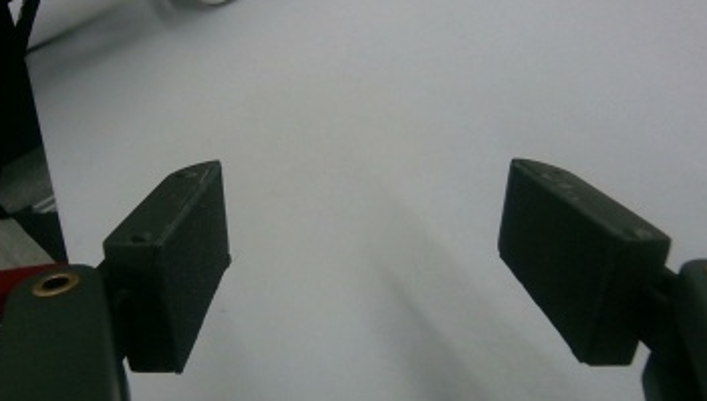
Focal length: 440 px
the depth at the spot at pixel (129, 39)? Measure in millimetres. It's roughly 344 mm from the lens.
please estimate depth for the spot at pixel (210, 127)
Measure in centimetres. I'd say 25.5 cm.
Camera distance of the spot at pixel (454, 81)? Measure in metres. 0.237 m from the camera.
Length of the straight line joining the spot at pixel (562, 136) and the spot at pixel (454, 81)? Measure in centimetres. I get 6.4 cm.
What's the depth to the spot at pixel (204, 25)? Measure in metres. Around 0.331 m.
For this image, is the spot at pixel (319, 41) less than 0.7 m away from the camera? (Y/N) Y
